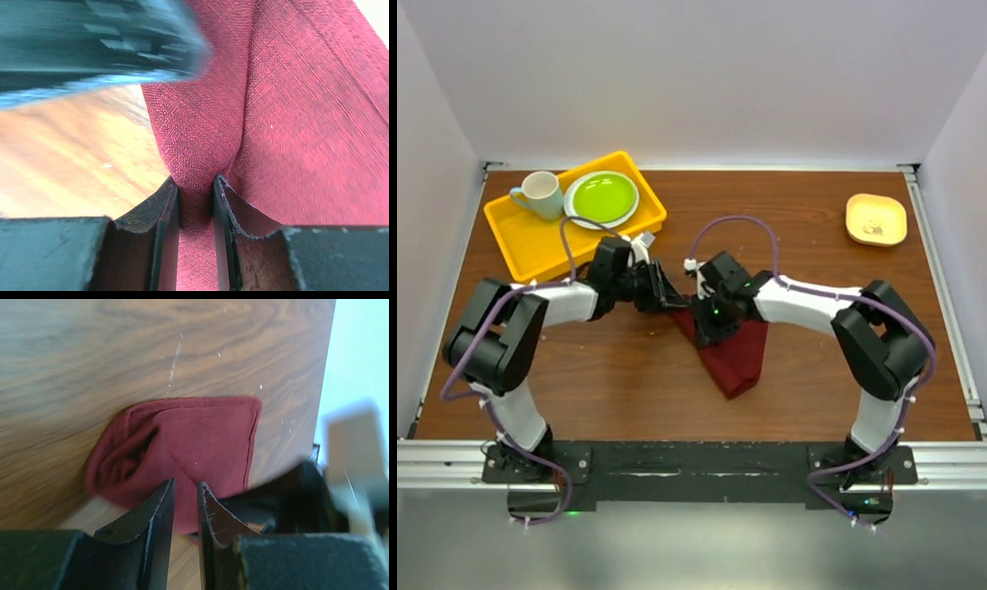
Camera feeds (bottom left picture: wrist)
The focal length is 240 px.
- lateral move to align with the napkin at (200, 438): 1.1 centimetres right.
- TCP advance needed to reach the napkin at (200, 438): 7.0 centimetres.
